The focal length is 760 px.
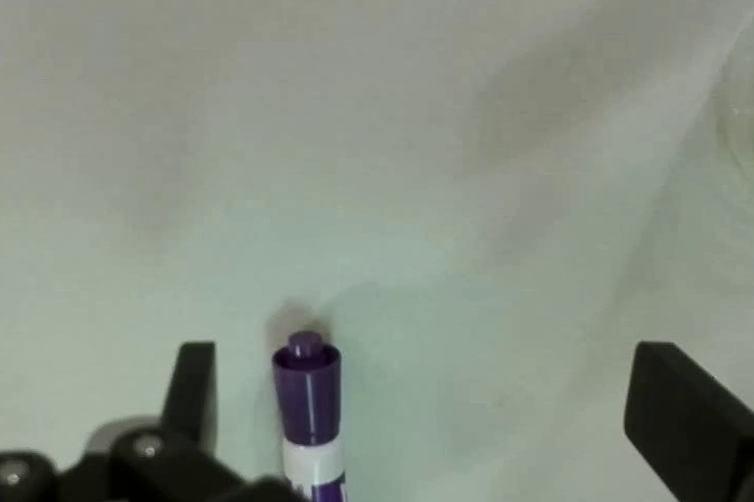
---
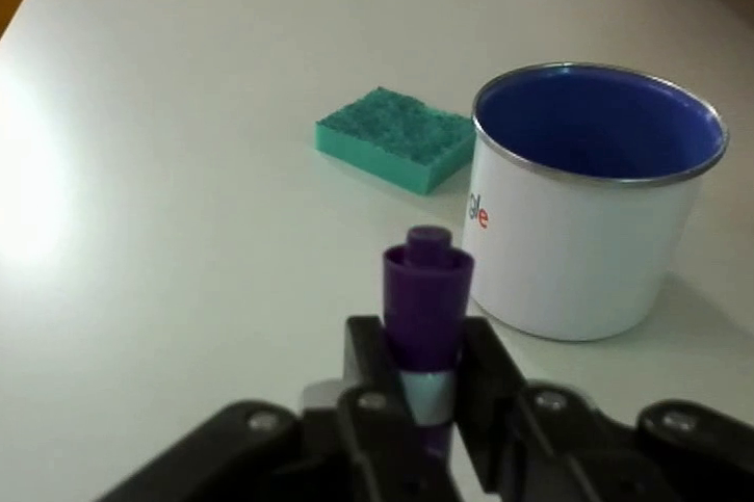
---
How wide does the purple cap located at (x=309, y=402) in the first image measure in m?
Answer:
Something like 0.017 metres.
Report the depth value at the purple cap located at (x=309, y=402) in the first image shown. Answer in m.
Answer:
About 0.199 metres from the camera.
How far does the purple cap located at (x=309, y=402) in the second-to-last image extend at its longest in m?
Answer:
Roughly 0.030 metres.
